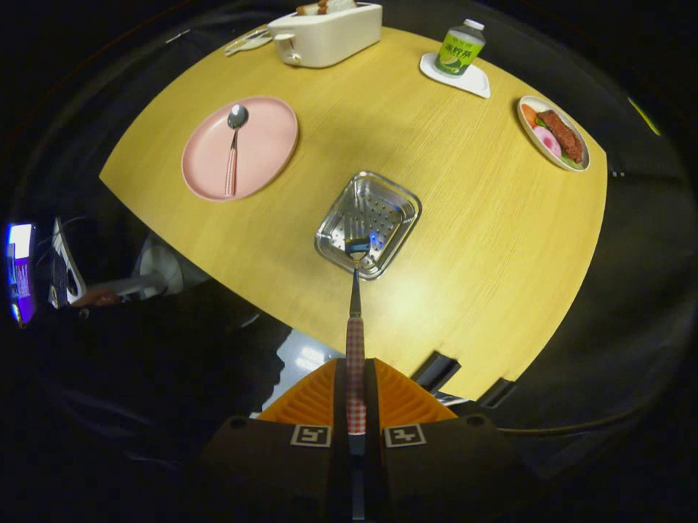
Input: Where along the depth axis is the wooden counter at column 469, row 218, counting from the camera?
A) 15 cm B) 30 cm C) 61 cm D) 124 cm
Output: B
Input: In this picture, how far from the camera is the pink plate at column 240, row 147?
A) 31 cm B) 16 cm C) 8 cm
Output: A
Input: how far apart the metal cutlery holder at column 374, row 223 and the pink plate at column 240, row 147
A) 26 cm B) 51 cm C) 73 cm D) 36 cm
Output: A
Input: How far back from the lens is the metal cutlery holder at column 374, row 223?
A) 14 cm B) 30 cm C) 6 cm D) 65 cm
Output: B
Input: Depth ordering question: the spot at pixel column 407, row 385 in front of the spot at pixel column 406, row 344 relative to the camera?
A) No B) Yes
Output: B
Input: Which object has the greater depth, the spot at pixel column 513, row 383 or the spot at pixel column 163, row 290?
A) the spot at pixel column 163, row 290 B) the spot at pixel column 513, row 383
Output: A
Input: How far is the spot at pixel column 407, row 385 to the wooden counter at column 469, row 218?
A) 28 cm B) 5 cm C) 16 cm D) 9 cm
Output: A
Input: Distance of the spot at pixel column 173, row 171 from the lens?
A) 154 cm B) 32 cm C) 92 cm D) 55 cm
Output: B
